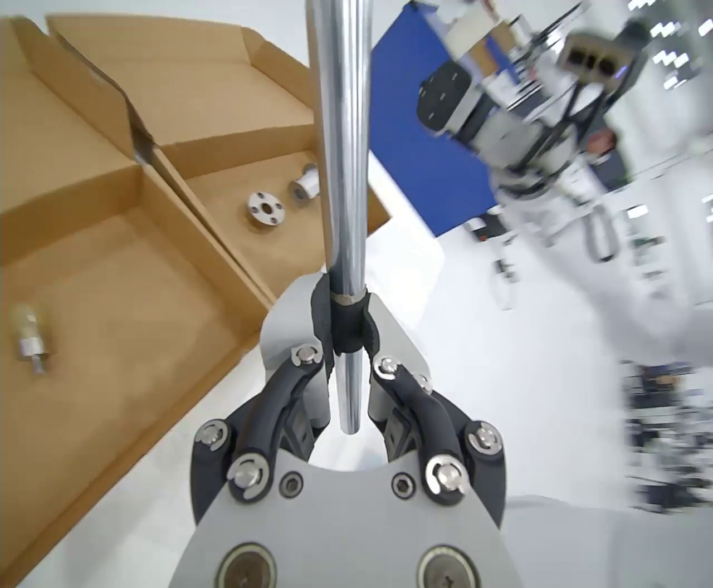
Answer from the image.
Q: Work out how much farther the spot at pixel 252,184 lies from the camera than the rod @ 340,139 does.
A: The camera's distance to the spot at pixel 252,184 is greater than its distance to the rod @ 340,139 by 333 mm.
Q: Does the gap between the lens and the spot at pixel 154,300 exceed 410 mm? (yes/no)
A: no
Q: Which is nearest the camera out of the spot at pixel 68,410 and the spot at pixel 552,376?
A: Of the spot at pixel 68,410 and the spot at pixel 552,376, the one in front from the camera's view is the spot at pixel 68,410.
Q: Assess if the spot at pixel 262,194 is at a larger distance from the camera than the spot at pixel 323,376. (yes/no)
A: yes
